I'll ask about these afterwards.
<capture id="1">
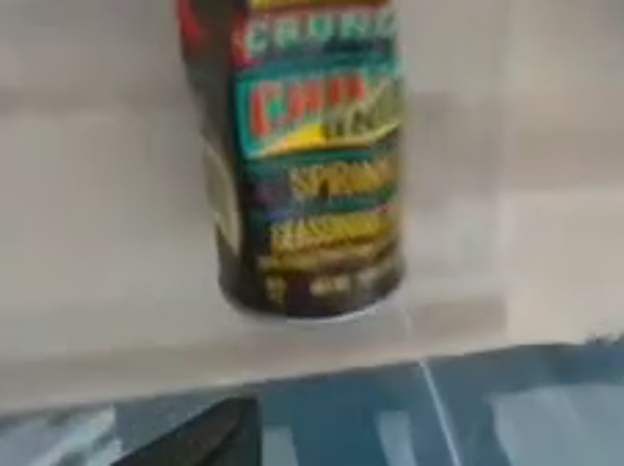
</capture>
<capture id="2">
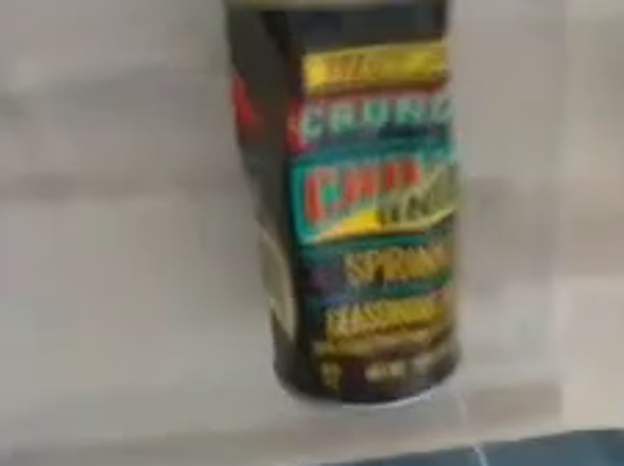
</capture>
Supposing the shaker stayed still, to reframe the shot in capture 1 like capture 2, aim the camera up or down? Up.
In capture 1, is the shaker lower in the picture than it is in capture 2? No.
